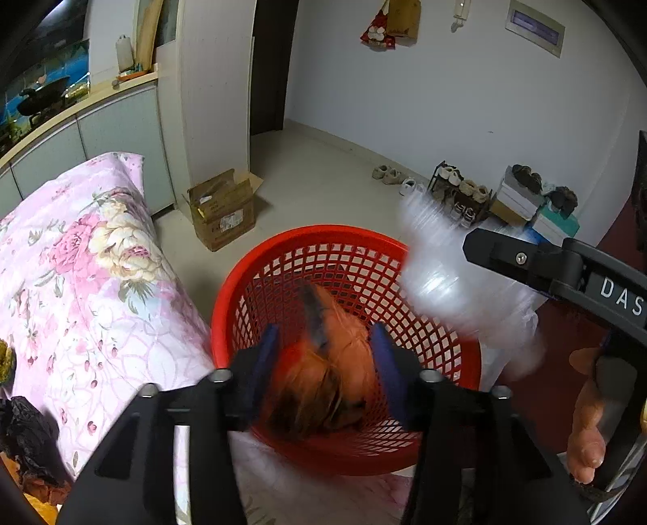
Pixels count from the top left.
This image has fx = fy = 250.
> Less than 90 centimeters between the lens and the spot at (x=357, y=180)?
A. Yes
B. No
B
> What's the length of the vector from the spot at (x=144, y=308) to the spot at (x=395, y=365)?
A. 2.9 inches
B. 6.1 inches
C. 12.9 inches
B
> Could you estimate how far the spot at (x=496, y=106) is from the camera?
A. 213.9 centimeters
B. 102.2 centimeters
B
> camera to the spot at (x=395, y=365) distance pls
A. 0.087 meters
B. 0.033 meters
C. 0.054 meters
A
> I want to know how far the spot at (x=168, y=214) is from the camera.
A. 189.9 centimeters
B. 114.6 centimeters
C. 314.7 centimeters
B
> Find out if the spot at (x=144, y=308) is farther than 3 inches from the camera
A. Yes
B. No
A
